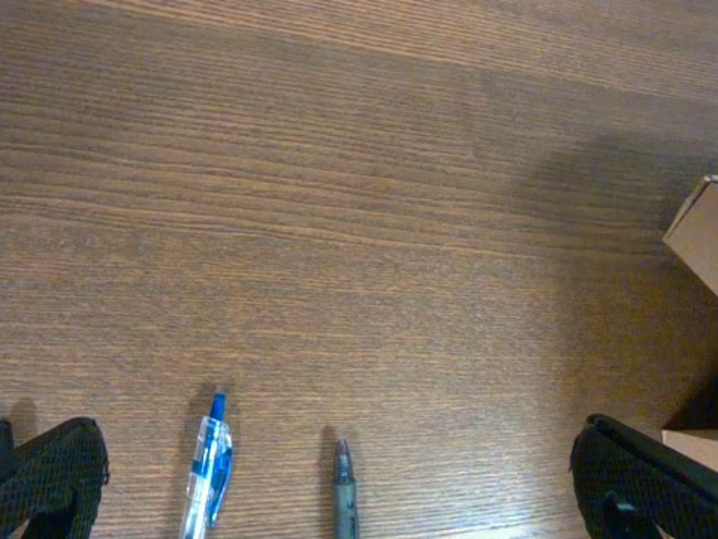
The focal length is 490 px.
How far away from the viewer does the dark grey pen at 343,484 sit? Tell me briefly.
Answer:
0.217 metres from the camera.
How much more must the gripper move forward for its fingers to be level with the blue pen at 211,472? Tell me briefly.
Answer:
About 0.074 metres along the axis.
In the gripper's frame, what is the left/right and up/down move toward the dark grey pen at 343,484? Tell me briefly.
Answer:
It's 0.001 metres left and 0.109 metres down.
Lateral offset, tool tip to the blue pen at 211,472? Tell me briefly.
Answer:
Around 0.056 metres left.
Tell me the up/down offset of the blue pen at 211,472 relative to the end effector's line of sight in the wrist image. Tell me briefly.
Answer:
Go 0.093 metres down.
